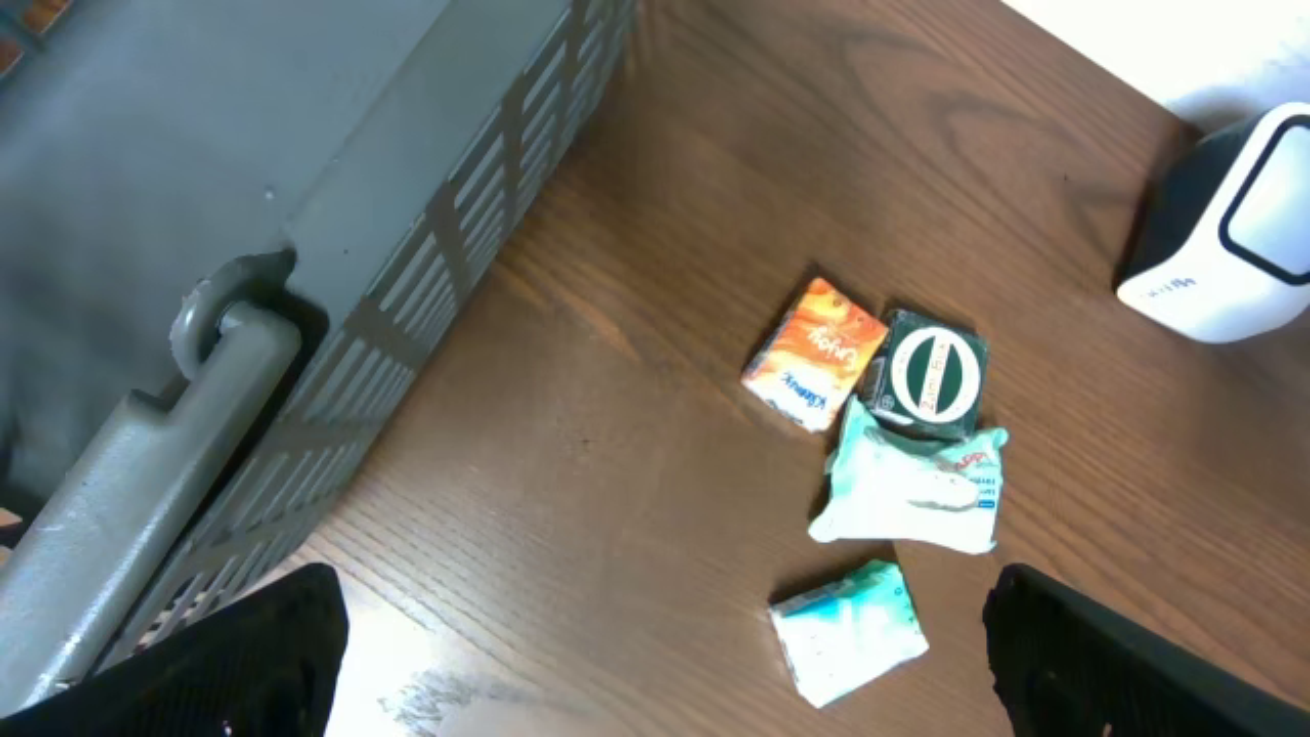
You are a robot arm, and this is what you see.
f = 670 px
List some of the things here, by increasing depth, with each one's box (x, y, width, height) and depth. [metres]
gray plastic crate: [0, 0, 635, 714], 0.340 m
teal white snack packet: [770, 561, 157, 145], 0.351 m
teal white snack packet: [809, 401, 200, 154], 0.363 m
orange snack packet: [741, 278, 147, 154], 0.370 m
dark green square packet: [860, 309, 129, 131], 0.386 m
white black electronic device: [1118, 102, 192, 242], 0.388 m

